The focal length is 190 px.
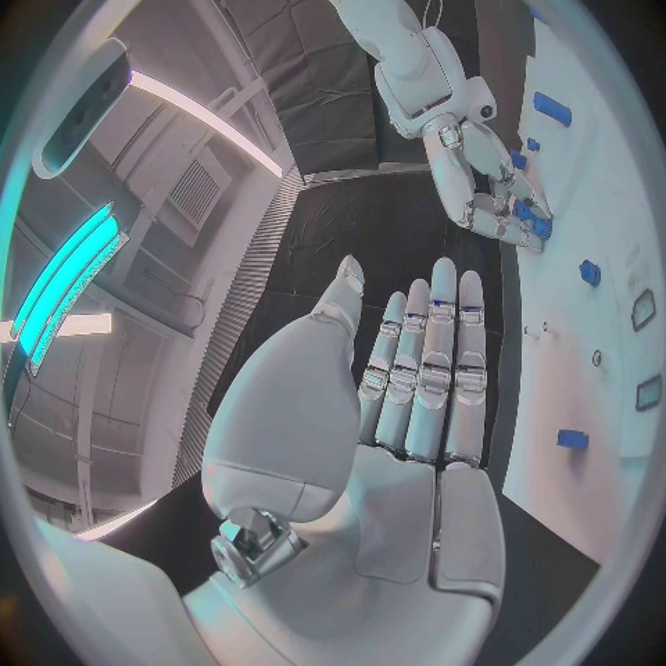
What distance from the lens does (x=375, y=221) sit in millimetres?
936

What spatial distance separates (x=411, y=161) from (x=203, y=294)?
83.13 inches

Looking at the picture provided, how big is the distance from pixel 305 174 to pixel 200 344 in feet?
4.966

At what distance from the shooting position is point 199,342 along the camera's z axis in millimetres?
1524

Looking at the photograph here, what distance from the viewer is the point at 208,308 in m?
1.600

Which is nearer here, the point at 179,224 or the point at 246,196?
the point at 179,224

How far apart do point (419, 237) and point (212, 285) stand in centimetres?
188.4

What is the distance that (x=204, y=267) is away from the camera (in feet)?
5.799

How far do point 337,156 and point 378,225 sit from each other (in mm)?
583

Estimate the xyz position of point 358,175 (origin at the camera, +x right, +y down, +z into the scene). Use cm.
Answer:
(14.9, -87.1, 110.8)

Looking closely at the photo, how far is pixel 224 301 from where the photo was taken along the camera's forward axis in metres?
1.488

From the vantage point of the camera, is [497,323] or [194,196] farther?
[194,196]

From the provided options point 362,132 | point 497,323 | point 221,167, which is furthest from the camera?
point 221,167

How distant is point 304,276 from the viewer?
104.8 cm

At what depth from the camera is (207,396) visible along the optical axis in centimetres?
124.4

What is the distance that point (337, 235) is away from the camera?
102.0 cm

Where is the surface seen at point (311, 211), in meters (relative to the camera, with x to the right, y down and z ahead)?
(-0.172, -0.678, 1.181)

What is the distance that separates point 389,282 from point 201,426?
1544mm

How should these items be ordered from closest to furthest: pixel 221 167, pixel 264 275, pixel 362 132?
pixel 362 132, pixel 264 275, pixel 221 167

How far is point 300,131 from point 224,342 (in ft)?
4.472

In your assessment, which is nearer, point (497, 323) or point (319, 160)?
point (497, 323)

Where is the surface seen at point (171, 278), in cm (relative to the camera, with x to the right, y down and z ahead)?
(-184.1, -50.9, 158.9)

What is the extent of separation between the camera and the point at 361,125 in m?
0.883
